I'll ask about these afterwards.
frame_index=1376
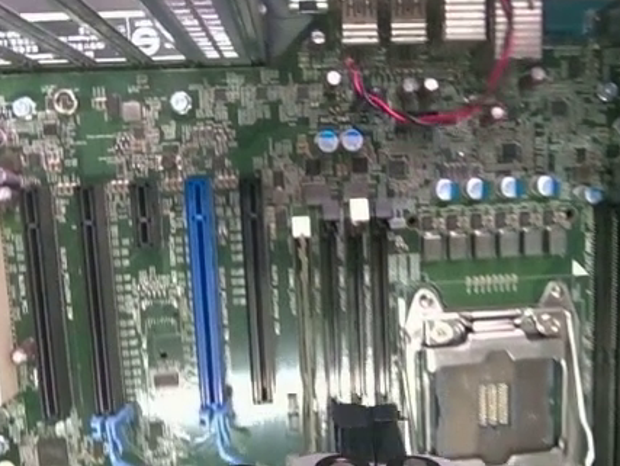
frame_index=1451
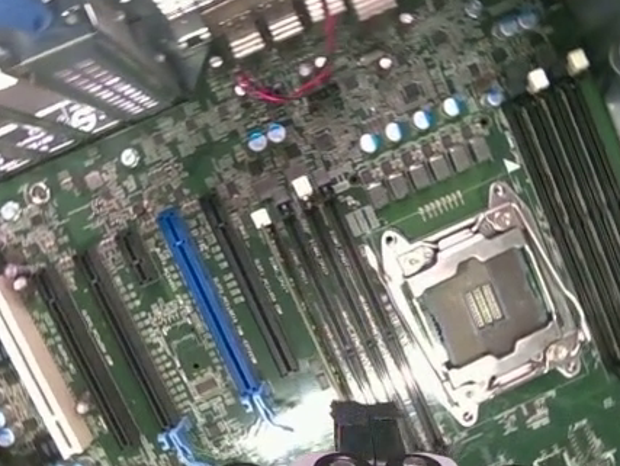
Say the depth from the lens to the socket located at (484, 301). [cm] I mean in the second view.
It's 26.4 cm away.
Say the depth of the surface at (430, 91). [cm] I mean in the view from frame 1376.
21.4 cm or so.
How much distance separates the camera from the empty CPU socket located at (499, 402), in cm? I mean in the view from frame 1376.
Roughly 23.3 cm from the viewpoint.
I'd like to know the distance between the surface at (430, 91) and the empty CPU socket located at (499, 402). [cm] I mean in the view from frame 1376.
Around 13.1 cm, point to point.
